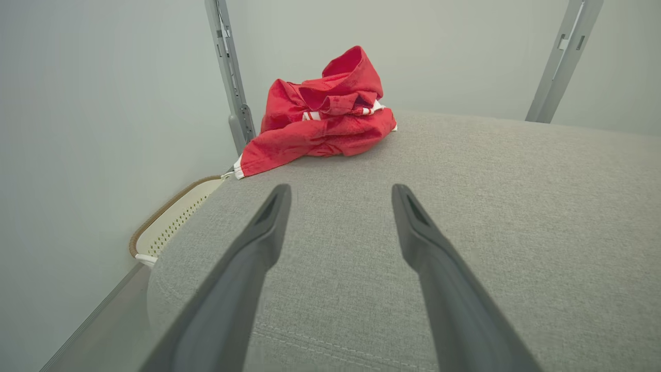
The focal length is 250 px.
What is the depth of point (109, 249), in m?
0.51
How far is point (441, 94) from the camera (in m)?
0.78
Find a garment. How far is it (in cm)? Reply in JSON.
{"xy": [327, 119], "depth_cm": 32.5}
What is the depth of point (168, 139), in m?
0.63
